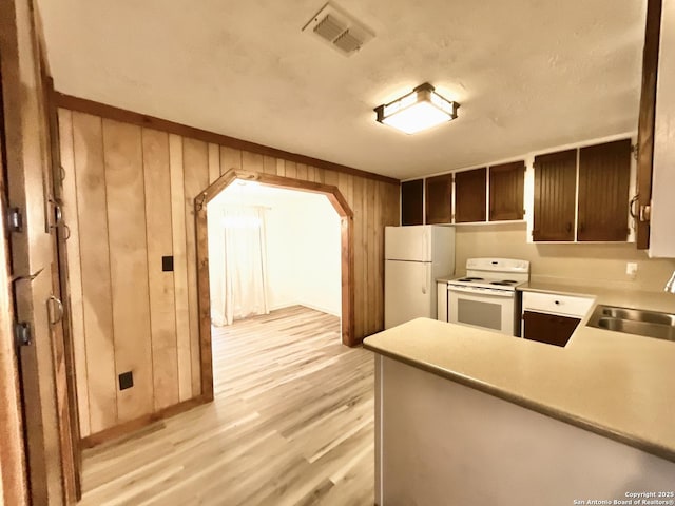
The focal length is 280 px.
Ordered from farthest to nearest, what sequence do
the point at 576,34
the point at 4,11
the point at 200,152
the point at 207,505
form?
the point at 200,152, the point at 207,505, the point at 576,34, the point at 4,11

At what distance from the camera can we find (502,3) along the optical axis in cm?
111

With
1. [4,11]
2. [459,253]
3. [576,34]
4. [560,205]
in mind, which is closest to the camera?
[4,11]

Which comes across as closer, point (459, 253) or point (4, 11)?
point (4, 11)

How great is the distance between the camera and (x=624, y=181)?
254 centimetres

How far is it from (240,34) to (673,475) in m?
2.12

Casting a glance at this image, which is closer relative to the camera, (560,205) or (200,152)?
(200,152)

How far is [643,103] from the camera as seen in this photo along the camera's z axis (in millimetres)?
1086

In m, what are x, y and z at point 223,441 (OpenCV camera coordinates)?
(-0.81, 1.34, 2.02)

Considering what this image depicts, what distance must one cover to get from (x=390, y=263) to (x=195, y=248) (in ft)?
8.24

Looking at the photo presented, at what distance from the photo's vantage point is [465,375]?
1.03m

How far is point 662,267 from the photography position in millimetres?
2600

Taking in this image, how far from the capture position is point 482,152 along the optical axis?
2988 millimetres

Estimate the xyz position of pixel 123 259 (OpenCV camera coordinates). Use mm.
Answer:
(-1534, 49, 2047)

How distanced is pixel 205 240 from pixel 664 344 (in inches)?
113

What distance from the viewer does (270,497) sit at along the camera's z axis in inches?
62.4

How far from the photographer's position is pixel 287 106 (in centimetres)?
195

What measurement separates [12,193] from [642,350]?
220 centimetres

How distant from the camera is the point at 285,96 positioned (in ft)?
5.95

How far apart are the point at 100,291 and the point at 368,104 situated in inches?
88.1

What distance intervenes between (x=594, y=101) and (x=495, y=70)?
91 cm

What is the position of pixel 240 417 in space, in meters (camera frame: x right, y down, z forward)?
(-0.77, 1.32, 2.28)

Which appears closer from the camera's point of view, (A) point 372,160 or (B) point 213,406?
(B) point 213,406
